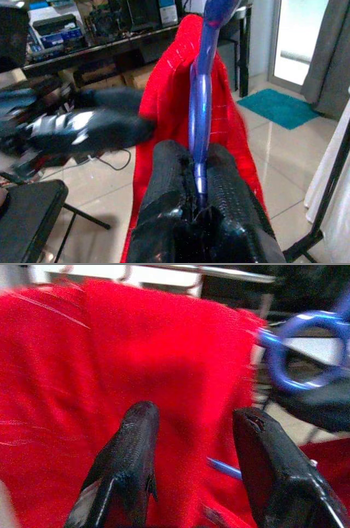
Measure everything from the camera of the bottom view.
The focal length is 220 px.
1. What's the distance from my viewpoint to the red cloth @ <110, 347>? I need it in centimeters.
I'd estimate 11.3 centimetres.
2. How far from the camera would you say the spot at <126, 331> is? I need it in centimeters.
11.1 centimetres from the camera.
3. What distance separates the spot at <137, 405> from the camera? I need it in centimeters.
The spot at <137, 405> sits about 9.1 centimetres away.
4. What's the range from the camera to the spot at <188, 341>? I need it in centimeters.
Maybe 10.5 centimetres.
